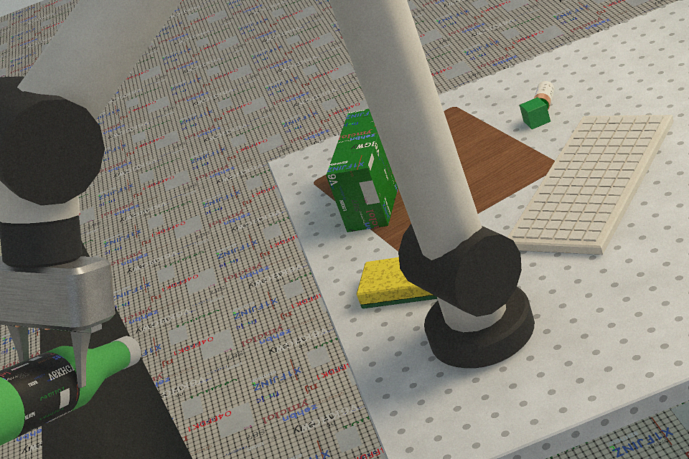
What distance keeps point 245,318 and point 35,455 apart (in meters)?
0.623

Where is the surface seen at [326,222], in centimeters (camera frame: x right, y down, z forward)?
(-2.6, -1.0, 176.4)

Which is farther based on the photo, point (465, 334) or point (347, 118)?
point (347, 118)

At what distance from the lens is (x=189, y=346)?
3198 millimetres

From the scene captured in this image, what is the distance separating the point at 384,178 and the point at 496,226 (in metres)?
0.186

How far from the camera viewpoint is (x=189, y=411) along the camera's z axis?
2973 millimetres

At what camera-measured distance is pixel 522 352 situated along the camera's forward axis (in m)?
1.398

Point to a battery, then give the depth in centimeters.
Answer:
(545,92), 183.1 centimeters

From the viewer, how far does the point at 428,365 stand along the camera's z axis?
1.431 meters

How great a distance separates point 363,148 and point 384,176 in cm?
5.1

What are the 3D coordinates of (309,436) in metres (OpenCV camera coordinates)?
(-0.077, 0.460, 2.762)

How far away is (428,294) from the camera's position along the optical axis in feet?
5.018

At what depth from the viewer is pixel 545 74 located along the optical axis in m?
1.930

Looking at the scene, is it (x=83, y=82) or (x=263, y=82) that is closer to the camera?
(x=83, y=82)

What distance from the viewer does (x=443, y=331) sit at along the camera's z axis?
1416mm

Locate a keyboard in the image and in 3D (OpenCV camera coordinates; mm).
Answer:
(591,184), at (319, -58, 1606)

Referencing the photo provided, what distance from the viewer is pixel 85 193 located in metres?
4.135

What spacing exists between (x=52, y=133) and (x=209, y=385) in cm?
202.7
